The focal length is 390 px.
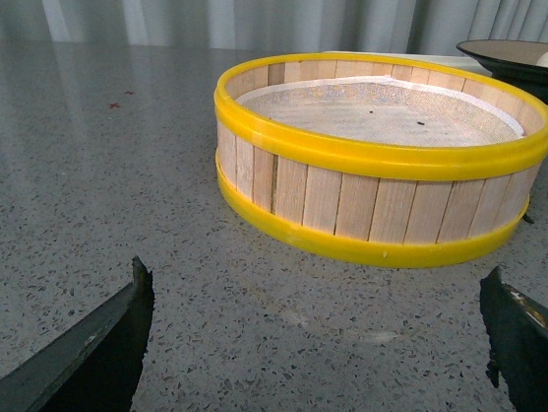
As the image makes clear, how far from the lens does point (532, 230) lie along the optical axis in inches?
9.61

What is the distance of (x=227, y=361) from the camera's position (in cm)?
15.5

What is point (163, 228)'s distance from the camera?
0.23m

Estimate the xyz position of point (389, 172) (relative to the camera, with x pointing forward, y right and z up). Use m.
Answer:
(0.178, 0.052, 0.015)

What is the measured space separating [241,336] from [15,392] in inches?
4.35

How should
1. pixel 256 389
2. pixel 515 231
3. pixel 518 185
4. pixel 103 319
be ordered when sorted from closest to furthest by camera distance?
pixel 103 319 < pixel 256 389 < pixel 518 185 < pixel 515 231

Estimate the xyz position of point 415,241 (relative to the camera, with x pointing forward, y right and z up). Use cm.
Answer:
(19.9, 7.2, -1.8)

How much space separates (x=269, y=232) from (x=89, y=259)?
0.10 meters

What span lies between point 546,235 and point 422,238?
0.10 meters

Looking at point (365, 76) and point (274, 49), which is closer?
point (365, 76)

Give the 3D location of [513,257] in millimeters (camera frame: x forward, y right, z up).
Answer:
(219, 136, -29)

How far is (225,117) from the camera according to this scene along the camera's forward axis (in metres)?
0.22

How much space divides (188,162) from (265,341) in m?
0.18

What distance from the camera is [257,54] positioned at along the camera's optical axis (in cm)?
70.0

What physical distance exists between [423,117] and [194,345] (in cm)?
27.0

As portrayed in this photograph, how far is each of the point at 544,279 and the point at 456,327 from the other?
0.07m

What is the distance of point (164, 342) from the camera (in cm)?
16.2

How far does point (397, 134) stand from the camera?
29.9cm

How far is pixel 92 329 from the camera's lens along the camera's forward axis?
76mm

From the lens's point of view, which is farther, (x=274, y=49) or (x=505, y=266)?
(x=274, y=49)

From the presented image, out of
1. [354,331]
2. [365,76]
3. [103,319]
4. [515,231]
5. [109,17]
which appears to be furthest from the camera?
[109,17]

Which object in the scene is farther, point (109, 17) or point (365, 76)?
point (109, 17)

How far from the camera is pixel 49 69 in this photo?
0.54 metres
